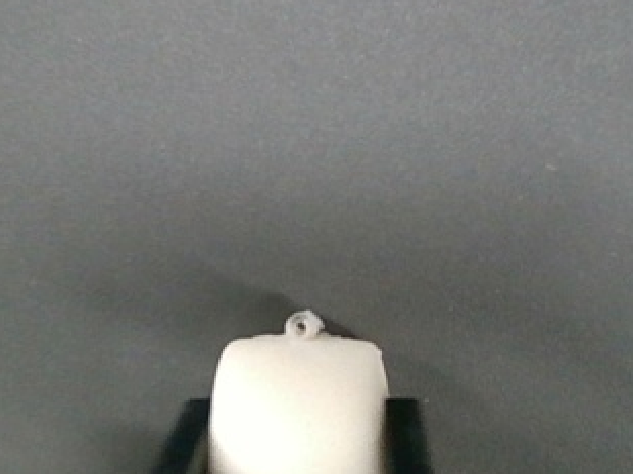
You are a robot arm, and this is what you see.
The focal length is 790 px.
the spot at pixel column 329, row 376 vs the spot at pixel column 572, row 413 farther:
The spot at pixel column 572, row 413.
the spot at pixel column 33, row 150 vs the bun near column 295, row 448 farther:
The spot at pixel column 33, row 150.
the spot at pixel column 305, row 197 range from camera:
0.16 metres.
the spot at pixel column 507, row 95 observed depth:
0.16 metres.
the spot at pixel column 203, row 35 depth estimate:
0.16 metres.
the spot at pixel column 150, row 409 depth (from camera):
0.18 metres.
